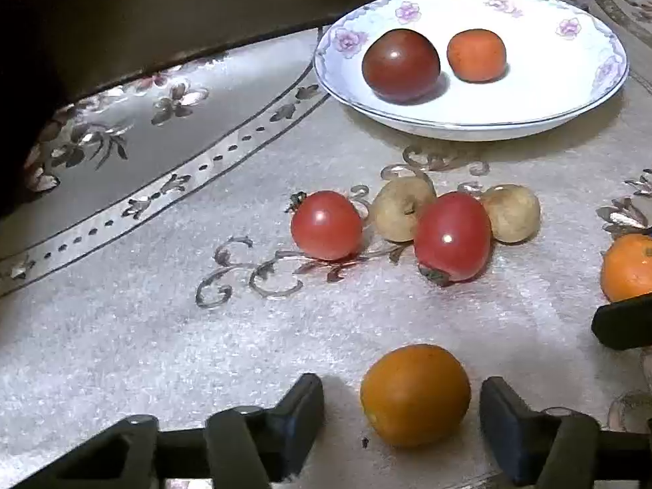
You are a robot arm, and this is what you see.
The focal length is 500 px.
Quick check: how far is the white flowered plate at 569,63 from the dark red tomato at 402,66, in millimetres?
112 millimetres
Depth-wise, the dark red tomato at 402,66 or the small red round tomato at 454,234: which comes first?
the small red round tomato
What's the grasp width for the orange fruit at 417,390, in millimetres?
33 millimetres
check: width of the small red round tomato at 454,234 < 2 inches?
yes
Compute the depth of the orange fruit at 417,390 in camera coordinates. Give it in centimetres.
13.9 centimetres
